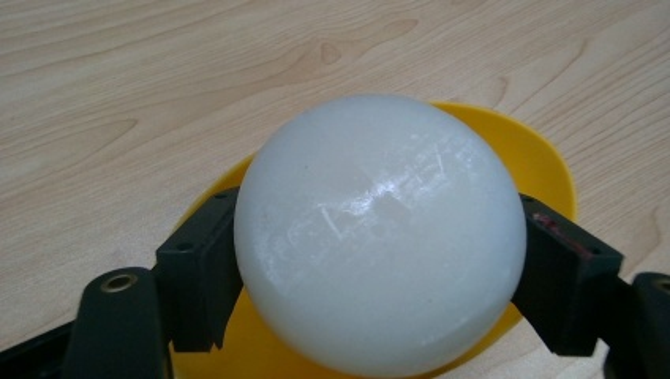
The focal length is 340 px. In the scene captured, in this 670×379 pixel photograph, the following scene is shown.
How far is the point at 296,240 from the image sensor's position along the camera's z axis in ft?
0.23

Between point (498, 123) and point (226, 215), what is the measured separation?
9.0 centimetres

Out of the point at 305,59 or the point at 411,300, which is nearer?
the point at 411,300

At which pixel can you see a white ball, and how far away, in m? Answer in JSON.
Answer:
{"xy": [380, 232], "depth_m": 0.069}

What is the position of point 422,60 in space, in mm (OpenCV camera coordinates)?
(49, -72, 190)

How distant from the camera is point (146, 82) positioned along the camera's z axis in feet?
0.57

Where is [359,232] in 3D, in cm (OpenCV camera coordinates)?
(0.5, 0.9, 6.9)

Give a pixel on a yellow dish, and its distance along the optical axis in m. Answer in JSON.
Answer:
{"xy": [536, 158], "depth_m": 0.111}

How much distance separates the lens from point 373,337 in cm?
6.5

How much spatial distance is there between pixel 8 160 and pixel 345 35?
6.88 inches

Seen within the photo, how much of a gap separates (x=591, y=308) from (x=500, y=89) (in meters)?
0.15

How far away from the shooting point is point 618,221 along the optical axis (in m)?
0.16

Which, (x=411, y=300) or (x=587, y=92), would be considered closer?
(x=411, y=300)

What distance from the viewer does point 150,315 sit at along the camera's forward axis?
0.186 ft

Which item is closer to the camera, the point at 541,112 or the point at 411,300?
the point at 411,300

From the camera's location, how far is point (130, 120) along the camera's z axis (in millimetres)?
165

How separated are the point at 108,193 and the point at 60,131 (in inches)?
1.66

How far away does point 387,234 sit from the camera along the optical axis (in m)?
0.07

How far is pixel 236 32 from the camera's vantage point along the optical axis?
19.0cm
